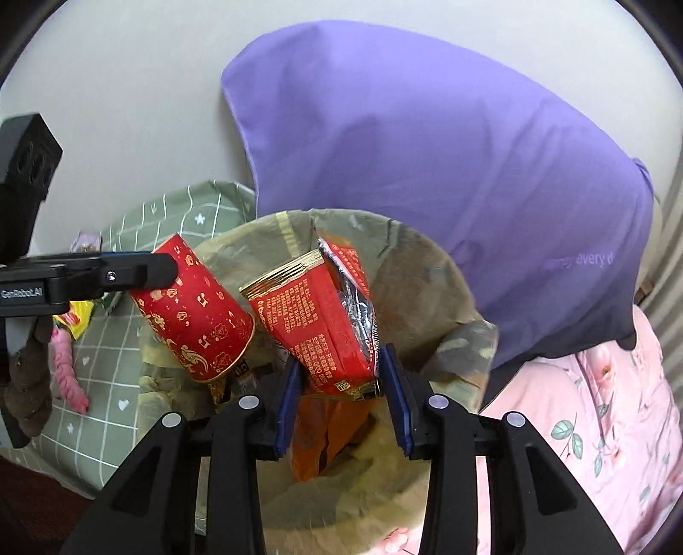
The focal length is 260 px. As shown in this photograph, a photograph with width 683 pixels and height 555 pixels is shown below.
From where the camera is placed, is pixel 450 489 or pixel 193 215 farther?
pixel 193 215

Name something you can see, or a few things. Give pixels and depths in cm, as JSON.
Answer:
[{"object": "red wrapper", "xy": [315, 324], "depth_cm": 11.8}]

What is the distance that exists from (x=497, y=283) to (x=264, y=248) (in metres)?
0.313

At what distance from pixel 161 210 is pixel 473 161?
0.415 m

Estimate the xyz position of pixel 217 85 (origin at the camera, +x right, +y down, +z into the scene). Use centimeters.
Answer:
(-16.1, -26.5, 24.1)

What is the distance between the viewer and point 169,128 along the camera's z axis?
0.869 ft

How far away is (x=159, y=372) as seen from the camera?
144 mm

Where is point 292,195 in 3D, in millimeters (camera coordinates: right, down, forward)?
(-48, -92, 250)

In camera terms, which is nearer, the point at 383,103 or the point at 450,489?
the point at 450,489

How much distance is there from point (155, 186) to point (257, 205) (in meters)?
0.219

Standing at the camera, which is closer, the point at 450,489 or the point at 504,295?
the point at 450,489

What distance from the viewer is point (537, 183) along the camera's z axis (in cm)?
24.3

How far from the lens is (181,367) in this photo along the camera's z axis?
0.161 m

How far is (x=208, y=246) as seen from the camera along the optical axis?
19.7 cm

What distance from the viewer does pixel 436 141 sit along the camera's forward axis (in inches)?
8.37

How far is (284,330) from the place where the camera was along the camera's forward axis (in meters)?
0.121

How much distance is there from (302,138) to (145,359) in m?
0.234

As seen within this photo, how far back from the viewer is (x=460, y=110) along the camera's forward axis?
0.200 metres
